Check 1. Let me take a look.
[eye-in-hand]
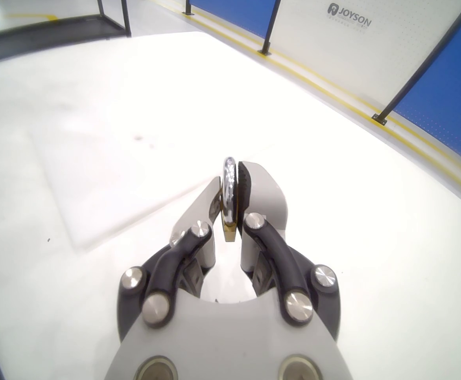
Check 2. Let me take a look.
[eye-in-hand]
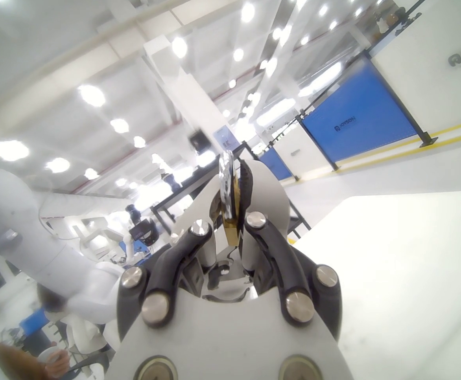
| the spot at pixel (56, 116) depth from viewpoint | 355.6cm |
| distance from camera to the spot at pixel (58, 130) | 383.2cm |
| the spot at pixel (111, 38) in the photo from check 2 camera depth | 302.3cm |
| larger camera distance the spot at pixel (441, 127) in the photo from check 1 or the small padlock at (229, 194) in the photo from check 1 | The spot at pixel (441, 127) in the photo from check 1 |
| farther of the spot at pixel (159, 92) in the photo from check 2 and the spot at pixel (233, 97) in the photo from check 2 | The spot at pixel (233, 97) in the photo from check 2 |
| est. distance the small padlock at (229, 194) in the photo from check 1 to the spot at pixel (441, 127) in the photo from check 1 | 223.9cm |
